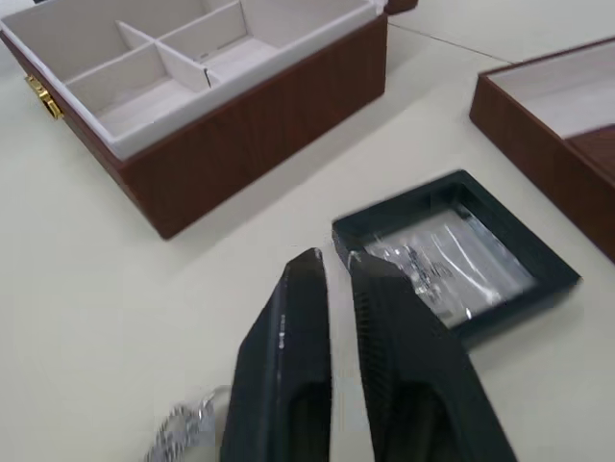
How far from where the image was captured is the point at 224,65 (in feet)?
0.944

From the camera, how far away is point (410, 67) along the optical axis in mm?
271

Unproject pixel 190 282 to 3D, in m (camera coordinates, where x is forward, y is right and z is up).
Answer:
(0.177, -0.055, -0.025)

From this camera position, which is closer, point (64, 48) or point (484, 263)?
point (484, 263)

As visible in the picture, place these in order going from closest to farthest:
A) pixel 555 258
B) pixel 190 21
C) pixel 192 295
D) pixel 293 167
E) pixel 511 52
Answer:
pixel 555 258, pixel 192 295, pixel 293 167, pixel 511 52, pixel 190 21

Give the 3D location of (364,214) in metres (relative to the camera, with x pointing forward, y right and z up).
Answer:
(0.165, 0.026, 0.007)

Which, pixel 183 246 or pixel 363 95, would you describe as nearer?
pixel 183 246

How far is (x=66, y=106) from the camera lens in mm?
196

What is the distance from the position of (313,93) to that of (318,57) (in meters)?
0.019

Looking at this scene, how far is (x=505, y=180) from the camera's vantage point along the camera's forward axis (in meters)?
0.192

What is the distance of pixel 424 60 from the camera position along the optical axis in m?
0.276

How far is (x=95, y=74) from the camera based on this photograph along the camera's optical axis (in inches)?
10.20

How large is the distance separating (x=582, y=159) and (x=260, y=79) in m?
0.147

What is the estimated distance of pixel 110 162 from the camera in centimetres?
16.3

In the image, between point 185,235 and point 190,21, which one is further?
point 190,21

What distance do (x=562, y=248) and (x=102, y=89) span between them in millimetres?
300

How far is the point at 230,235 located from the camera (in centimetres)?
19.3

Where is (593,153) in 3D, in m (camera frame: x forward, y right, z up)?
(0.154, 0.120, 0.032)

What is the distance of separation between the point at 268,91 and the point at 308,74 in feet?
0.088

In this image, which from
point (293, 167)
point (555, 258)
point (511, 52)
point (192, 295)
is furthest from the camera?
point (511, 52)

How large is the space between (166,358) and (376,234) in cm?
10.4

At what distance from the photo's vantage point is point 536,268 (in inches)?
5.74

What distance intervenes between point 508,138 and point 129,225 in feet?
0.685
